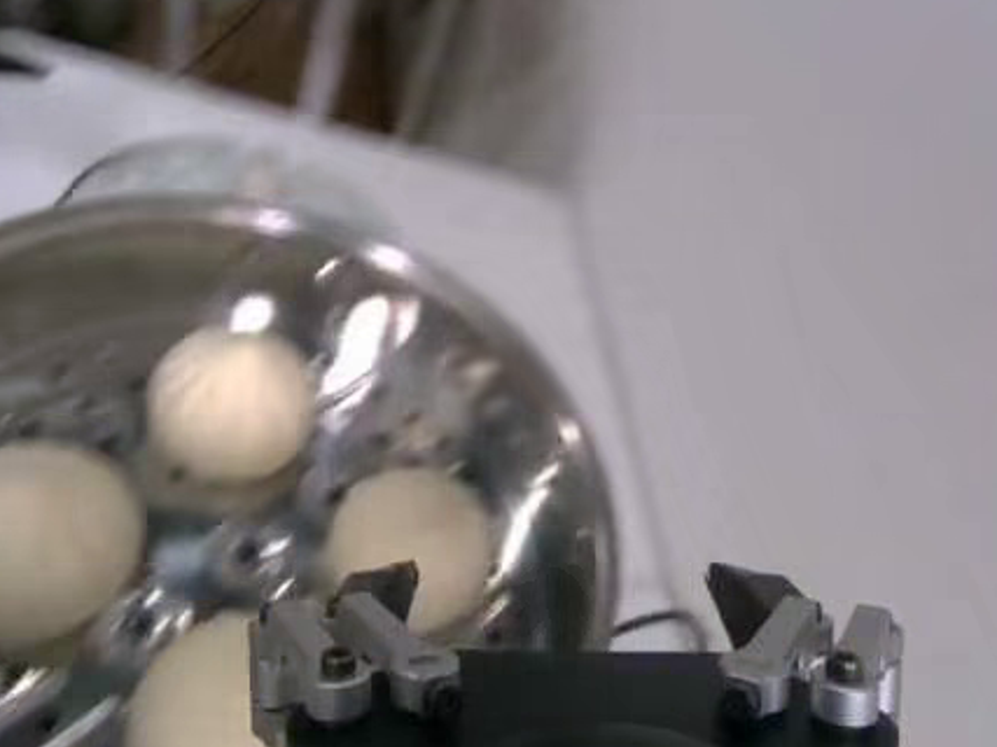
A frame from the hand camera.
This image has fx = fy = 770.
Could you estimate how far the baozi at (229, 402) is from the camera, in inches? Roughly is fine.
It's roughly 13 inches from the lens.
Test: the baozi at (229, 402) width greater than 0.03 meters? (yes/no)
yes
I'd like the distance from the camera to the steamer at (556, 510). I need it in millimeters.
351 millimeters, roughly.
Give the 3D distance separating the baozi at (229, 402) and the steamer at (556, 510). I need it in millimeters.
154 millimeters
